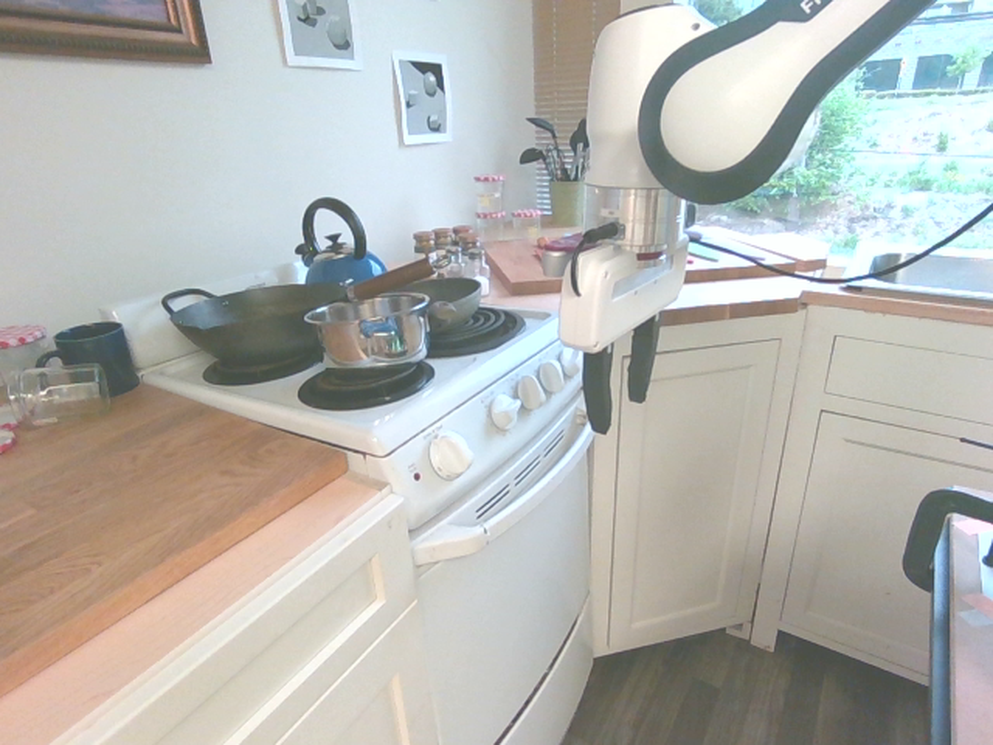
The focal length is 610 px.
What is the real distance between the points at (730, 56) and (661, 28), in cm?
11.6
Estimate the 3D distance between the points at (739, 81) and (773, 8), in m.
0.04
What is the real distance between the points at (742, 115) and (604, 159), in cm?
15.3
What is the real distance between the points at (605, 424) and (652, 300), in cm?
12.5
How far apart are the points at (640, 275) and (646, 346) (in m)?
0.10
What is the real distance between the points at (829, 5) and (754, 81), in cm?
5.0
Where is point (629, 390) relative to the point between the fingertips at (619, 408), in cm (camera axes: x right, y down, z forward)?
1.7, -1.8, 3.3
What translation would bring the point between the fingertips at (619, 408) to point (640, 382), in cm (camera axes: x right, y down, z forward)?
2.6, -2.6, 2.2
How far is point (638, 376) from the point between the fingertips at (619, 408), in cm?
4.6
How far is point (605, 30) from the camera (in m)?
0.47
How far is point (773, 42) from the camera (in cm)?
34.8
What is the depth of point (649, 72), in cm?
45.8
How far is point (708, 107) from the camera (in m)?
0.36
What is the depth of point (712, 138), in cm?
36.9
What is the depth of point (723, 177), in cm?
38.2
